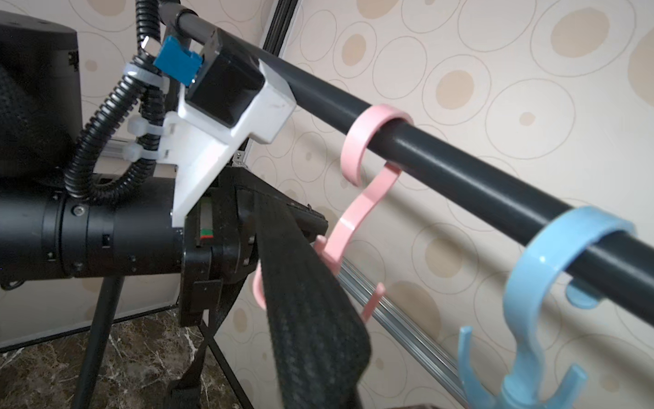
the blue hook located at (553, 274) depth from viewpoint (metres) = 0.091
line length the blue hook located at (553, 274) to the surface at (220, 204) (metres) = 0.154
the surface at (217, 372) distance to camera (metres) = 0.779
depth of the surface at (578, 350) (metres) = 0.395
the surface at (26, 347) depth estimate (metres) = 0.634
real distance the surface at (72, 144) to the surface at (628, 66) (metres) = 0.536
the surface at (72, 144) z-depth (metres) = 0.142
